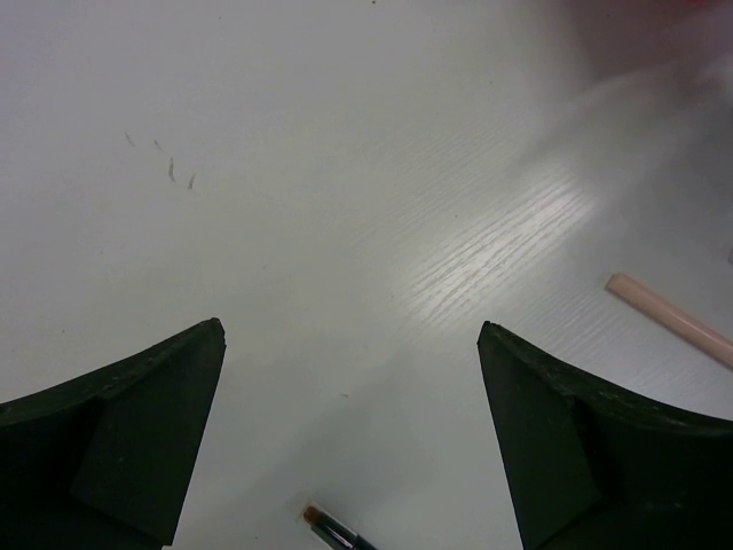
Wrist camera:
[INFO] Distance (the surface at <44, 356>, the surface at <228, 250>) (centimeters): 14.2
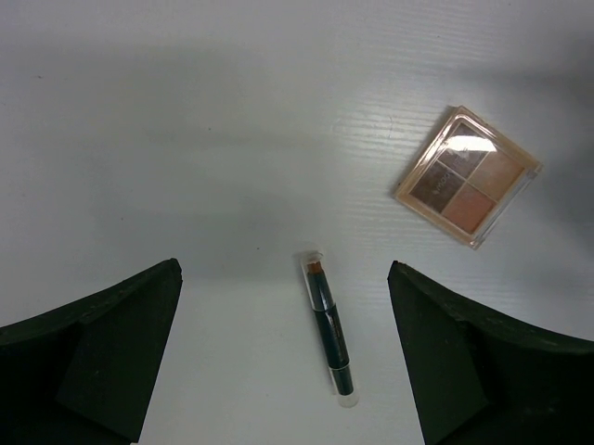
[INFO] Distance (the surface at <331, 147>, the surface at <368, 217>) (centimeters): 5.2
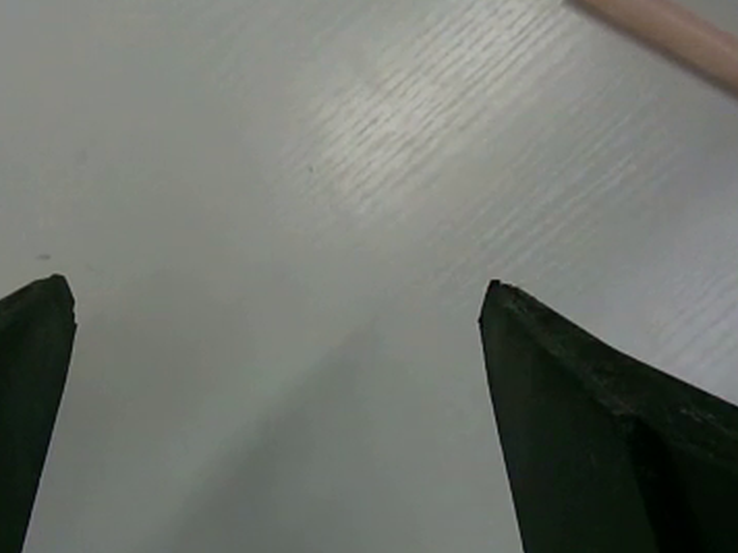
[INFO] Distance (the surface at <734, 114>, the surface at <96, 442>) (centimeters): 22.9
